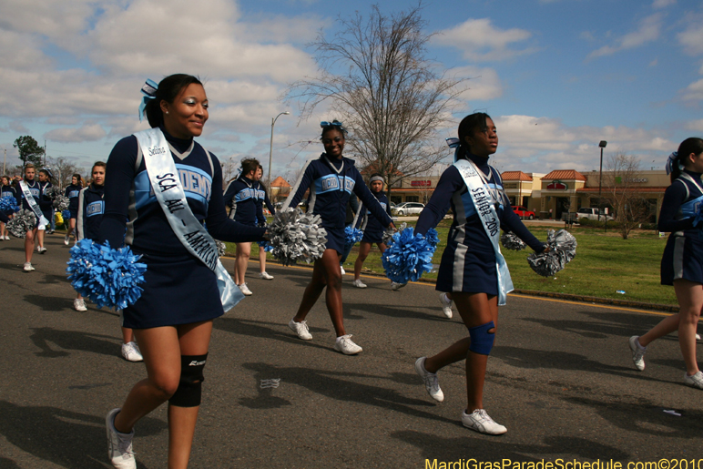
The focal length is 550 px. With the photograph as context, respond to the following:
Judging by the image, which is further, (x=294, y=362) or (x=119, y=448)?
(x=294, y=362)

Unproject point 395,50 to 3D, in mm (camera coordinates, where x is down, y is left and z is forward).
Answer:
(-4953, -1189, 14792)

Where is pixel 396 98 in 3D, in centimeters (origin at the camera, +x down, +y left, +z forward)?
(-372, -124, 1507)

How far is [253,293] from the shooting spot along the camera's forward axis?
8.87 metres

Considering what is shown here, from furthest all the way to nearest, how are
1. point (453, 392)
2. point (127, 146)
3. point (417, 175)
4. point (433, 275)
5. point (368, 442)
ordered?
point (417, 175) → point (433, 275) → point (453, 392) → point (368, 442) → point (127, 146)

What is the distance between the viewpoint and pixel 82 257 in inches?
93.6

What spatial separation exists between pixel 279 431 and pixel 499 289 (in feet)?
5.65

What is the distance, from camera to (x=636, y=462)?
323 cm

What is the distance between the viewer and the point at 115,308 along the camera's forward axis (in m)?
2.39

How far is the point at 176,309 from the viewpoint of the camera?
2583 mm

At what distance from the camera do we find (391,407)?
13.2ft

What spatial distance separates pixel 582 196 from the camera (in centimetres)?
6200

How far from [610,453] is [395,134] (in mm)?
12625

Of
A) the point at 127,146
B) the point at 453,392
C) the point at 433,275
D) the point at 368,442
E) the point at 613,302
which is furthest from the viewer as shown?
the point at 433,275

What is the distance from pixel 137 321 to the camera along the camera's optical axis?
252 cm

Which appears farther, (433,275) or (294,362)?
(433,275)

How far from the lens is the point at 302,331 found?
5999mm

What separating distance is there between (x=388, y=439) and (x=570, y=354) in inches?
114

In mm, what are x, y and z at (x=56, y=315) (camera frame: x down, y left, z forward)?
(1057, 3840, 7142)

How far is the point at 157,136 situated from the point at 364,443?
2178 millimetres

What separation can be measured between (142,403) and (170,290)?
56 cm

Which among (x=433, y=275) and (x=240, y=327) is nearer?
(x=240, y=327)

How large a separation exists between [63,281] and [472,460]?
910 centimetres
